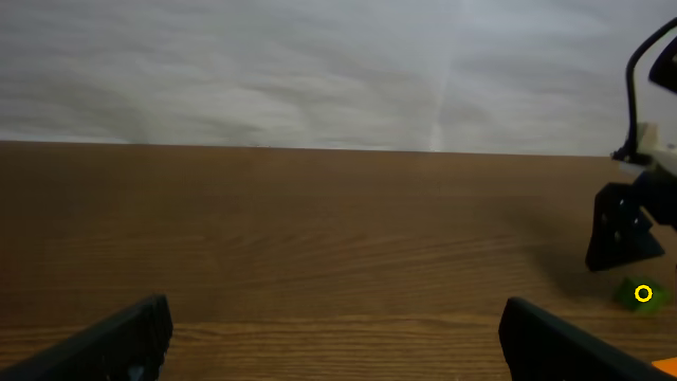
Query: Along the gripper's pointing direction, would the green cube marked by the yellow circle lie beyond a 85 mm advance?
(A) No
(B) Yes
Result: B
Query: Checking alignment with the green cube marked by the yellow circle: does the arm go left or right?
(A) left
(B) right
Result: B
